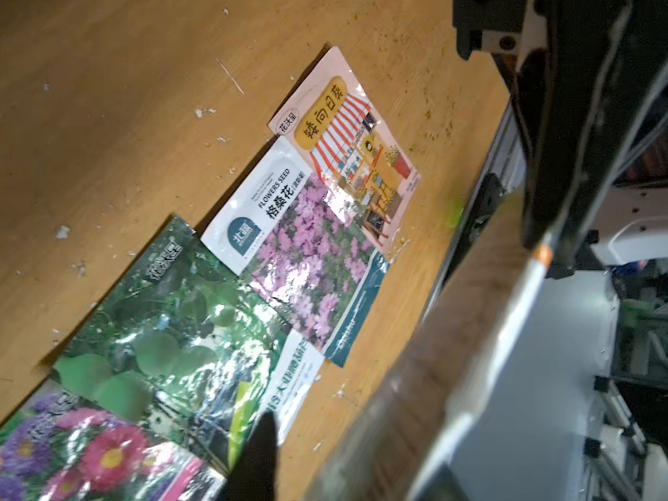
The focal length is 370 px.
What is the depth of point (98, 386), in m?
0.23
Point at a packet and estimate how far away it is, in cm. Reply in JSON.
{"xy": [308, 260], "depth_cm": 33.8}
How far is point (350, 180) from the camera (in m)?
0.38
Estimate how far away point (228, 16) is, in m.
0.31
